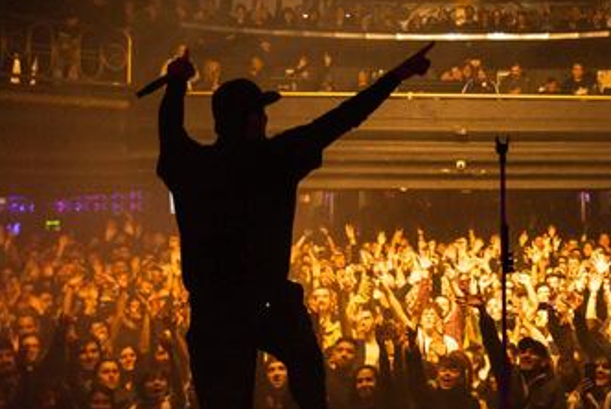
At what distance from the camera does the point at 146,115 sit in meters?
11.6

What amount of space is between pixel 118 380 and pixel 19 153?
4834mm

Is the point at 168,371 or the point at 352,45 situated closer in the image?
the point at 168,371

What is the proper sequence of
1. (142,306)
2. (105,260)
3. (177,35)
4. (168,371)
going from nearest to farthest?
(168,371) → (142,306) → (105,260) → (177,35)

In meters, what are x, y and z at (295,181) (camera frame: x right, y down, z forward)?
(-0.02, -0.06, 2.54)

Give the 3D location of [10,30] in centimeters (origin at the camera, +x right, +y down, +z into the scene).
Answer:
(-291, -175, 1078)

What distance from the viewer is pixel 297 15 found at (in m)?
13.3

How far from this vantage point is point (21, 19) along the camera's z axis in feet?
34.5

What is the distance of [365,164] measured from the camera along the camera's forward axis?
37.3 ft

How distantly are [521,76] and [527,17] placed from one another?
100cm

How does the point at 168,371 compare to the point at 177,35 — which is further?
the point at 177,35

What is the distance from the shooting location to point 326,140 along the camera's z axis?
2483 mm

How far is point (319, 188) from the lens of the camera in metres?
11.4

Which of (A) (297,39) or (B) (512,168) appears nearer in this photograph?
(B) (512,168)

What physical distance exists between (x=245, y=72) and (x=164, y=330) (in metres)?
6.33

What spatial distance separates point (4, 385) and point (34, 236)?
652cm

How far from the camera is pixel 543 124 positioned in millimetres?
11495

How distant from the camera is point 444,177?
1141 cm

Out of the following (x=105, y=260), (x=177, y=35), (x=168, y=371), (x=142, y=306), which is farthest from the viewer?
(x=177, y=35)

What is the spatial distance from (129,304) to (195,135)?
12.9ft

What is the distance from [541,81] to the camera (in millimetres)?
13329

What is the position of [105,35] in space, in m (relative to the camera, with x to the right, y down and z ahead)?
(-2.14, -1.84, 11.61)

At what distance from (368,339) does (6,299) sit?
9.80ft
